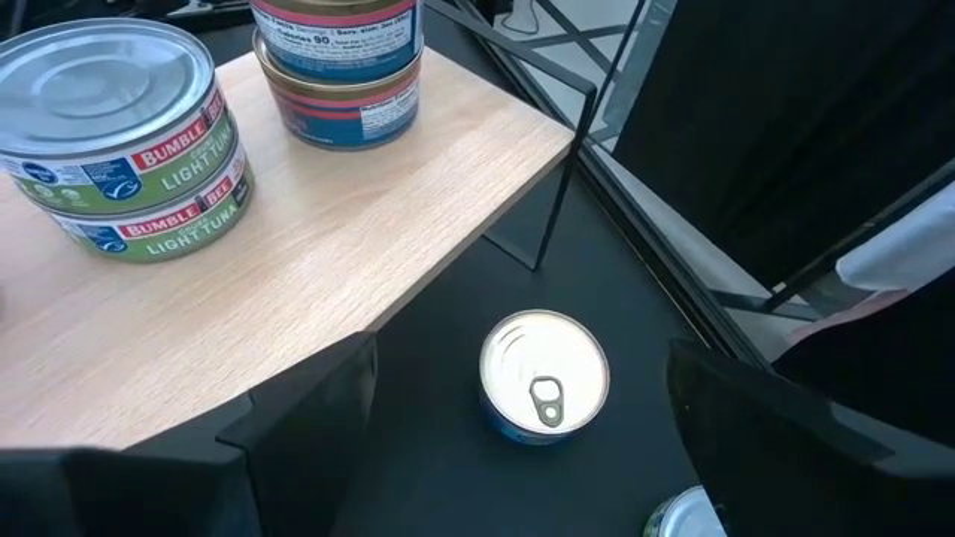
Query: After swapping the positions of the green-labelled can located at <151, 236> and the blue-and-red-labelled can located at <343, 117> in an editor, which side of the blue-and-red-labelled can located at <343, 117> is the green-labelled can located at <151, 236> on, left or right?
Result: Right.
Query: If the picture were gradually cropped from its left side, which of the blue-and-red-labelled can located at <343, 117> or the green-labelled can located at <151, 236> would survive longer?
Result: The blue-and-red-labelled can.
